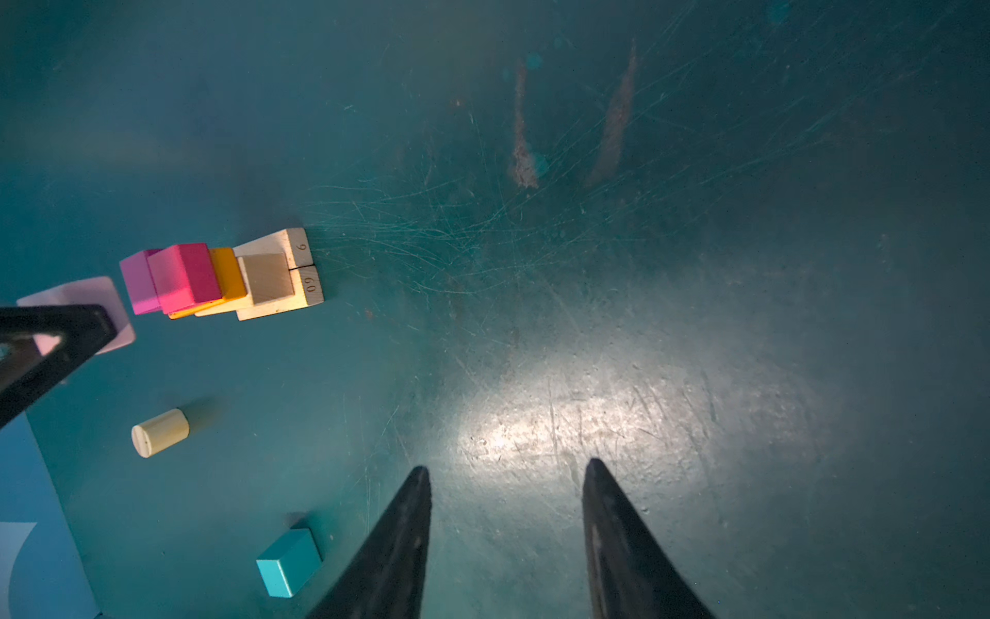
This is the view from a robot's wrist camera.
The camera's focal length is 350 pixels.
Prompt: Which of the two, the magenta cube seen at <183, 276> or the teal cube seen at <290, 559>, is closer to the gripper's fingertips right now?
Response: the magenta cube

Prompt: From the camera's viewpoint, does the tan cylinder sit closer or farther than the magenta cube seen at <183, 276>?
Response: farther

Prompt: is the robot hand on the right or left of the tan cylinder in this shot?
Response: right

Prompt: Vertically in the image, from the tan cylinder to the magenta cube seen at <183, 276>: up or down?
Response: up

